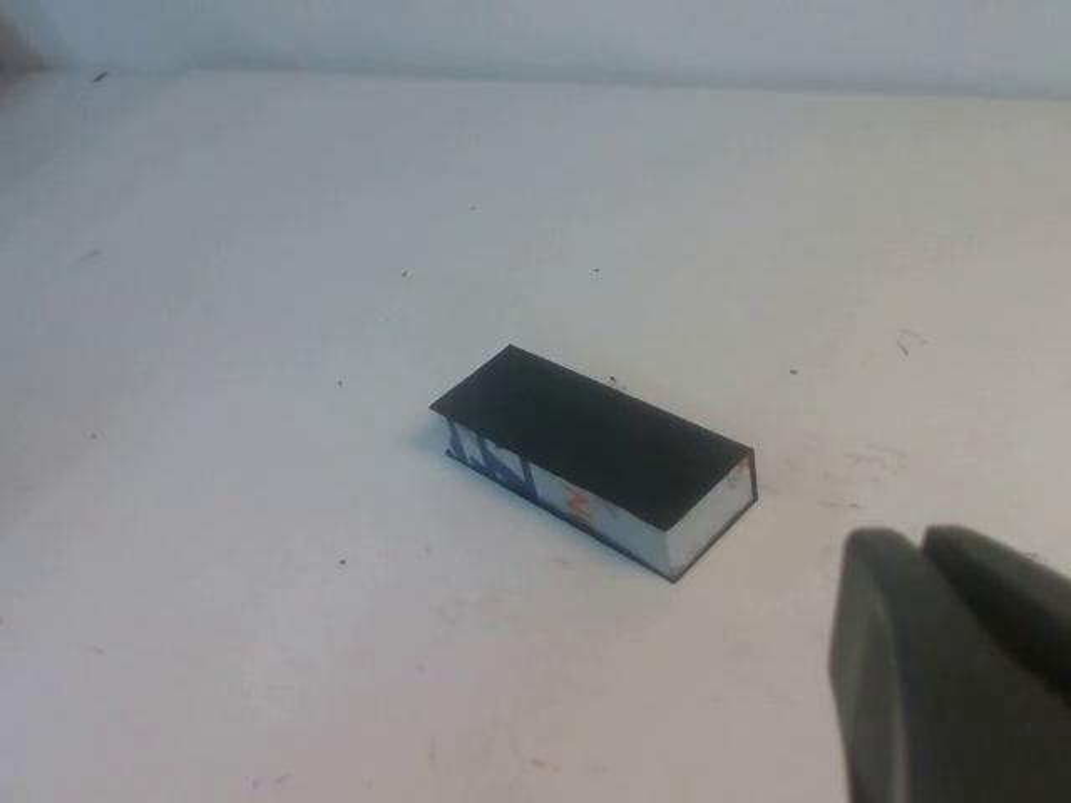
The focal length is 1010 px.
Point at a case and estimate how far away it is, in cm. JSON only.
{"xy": [594, 454], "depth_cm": 51.1}
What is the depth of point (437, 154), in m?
0.896
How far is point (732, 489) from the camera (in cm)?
49.1
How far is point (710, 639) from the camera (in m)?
0.461
